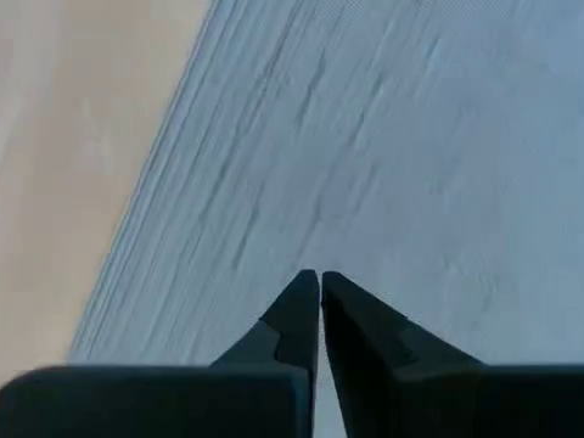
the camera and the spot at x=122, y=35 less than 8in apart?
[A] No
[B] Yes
B
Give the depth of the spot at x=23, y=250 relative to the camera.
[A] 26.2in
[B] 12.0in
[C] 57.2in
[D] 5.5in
D
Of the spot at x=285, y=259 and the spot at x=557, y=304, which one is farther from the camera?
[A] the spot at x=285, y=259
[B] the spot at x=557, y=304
B
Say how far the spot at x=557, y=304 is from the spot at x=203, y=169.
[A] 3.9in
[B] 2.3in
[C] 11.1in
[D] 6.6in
D
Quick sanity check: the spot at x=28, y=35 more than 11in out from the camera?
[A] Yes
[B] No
B
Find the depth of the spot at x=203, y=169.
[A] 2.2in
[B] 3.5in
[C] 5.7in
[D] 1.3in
C
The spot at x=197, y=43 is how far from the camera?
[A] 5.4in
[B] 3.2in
A
